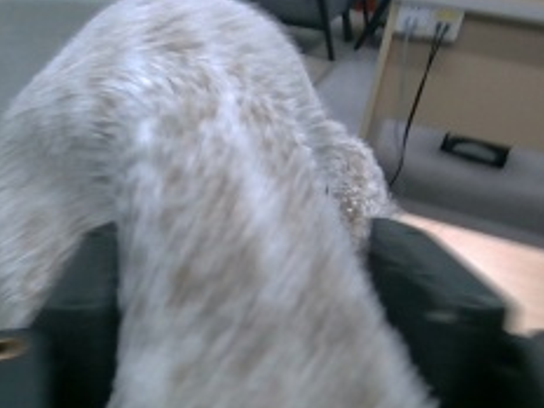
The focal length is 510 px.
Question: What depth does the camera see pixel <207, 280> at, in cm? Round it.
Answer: about 8 cm

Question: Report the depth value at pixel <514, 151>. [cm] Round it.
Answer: about 249 cm

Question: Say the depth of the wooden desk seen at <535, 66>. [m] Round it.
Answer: about 1.48 m

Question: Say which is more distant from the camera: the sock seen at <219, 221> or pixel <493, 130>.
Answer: pixel <493, 130>

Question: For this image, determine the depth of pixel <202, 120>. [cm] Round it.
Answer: about 9 cm

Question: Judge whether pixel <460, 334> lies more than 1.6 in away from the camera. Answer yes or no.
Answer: yes

